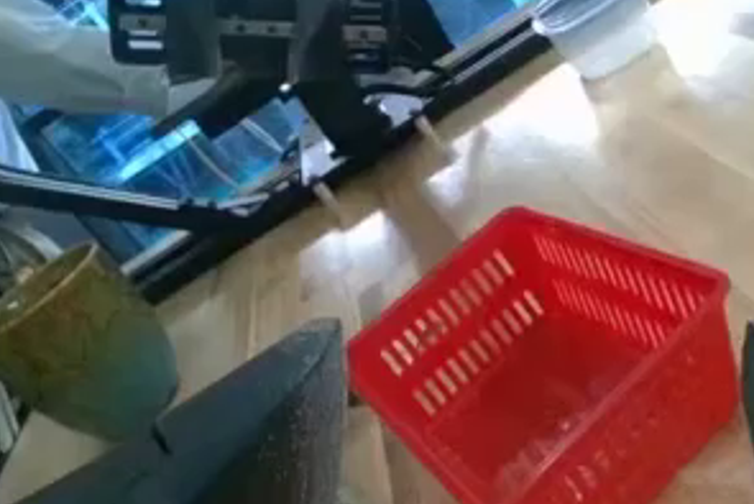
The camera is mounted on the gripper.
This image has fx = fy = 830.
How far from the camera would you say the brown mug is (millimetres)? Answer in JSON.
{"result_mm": 514}
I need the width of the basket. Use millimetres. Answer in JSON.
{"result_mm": 112}
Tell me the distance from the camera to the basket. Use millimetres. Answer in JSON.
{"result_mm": 375}
